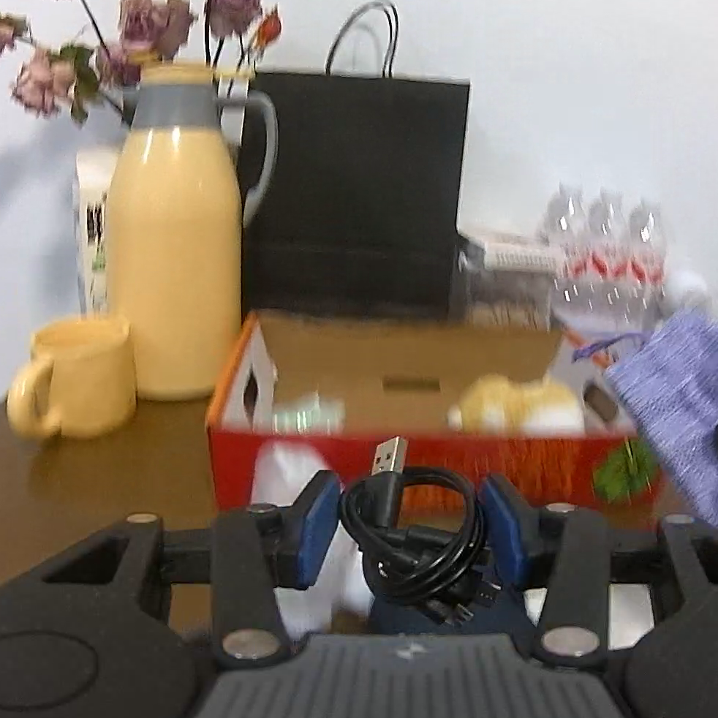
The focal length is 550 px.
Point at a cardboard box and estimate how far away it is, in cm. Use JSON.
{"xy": [398, 378], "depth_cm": 56.5}
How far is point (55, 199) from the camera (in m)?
0.66
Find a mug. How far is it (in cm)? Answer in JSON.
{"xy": [77, 384], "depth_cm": 38.8}
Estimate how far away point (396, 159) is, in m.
0.58
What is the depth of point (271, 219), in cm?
59.7
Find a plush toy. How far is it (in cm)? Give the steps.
Pixel: (544, 408)
Opposite edges: (458, 402), (582, 409)
Apparent size = √((582 - 458)² + (409 - 402)²) = 124 px
Physical size ≈ 10.3 cm
Distance = focal length · physical size / apparent size = 550 · 10.3 / 124 = 45.7 cm
